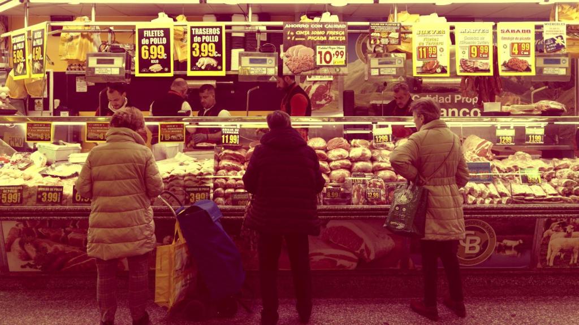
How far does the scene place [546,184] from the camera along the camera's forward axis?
14.4ft

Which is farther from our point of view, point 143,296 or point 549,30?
point 549,30

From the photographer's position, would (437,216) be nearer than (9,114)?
Yes

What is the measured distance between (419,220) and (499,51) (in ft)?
6.80

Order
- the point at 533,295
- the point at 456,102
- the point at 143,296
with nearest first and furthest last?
the point at 143,296, the point at 533,295, the point at 456,102

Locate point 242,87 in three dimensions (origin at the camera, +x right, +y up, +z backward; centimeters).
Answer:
(-88, 142, -902)

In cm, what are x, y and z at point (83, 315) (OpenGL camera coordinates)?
(-168, -125, -391)

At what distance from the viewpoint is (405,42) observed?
486 centimetres

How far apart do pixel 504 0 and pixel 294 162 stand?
278cm

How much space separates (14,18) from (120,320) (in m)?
8.60

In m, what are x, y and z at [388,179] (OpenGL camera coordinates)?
(0.91, -0.15, -4.36)

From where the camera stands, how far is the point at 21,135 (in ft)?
15.4

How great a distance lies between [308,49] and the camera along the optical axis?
180 inches

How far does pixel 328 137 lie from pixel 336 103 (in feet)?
10.1

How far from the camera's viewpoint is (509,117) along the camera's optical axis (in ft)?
14.8

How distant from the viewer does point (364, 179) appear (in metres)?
4.34

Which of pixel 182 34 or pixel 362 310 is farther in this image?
pixel 182 34

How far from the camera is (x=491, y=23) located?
462 centimetres

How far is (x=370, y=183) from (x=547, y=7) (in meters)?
6.90

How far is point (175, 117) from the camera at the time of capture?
442cm

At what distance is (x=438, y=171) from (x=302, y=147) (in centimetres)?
106

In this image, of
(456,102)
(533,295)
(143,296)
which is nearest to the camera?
(143,296)

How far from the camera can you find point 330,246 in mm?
4262
